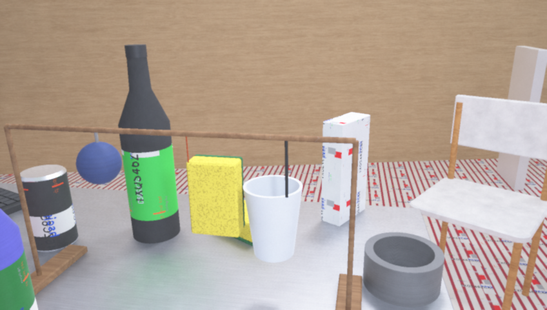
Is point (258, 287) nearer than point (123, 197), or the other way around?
point (258, 287)

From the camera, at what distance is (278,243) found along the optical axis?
1.539 feet

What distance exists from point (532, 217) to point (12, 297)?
5.565 ft

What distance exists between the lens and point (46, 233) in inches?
24.56

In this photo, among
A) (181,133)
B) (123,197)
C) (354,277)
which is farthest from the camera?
(123,197)

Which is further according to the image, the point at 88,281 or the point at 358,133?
the point at 358,133

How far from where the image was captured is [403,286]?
49.6cm

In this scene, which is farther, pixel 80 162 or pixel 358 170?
pixel 358 170

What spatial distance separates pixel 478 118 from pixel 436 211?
1.611ft

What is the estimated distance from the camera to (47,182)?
1.984 ft

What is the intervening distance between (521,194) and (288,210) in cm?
167.9

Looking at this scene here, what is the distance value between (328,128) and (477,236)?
205.4 cm

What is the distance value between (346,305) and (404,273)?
8.1 centimetres

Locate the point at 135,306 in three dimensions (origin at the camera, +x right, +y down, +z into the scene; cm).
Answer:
(-17.0, 18.6, 51.3)

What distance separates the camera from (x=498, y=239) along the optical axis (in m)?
2.318

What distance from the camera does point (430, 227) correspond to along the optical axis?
2.466 meters

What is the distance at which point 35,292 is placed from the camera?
0.535 meters

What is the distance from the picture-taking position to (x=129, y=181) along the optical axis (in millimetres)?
634

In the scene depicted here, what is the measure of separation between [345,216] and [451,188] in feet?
4.324

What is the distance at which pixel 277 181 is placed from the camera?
506 millimetres

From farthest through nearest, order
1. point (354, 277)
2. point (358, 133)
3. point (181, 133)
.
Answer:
point (358, 133), point (354, 277), point (181, 133)

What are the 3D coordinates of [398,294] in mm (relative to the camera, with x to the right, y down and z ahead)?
(150, 168, 501)

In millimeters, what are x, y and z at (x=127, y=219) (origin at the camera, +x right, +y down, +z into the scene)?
(-258, 115, 737)
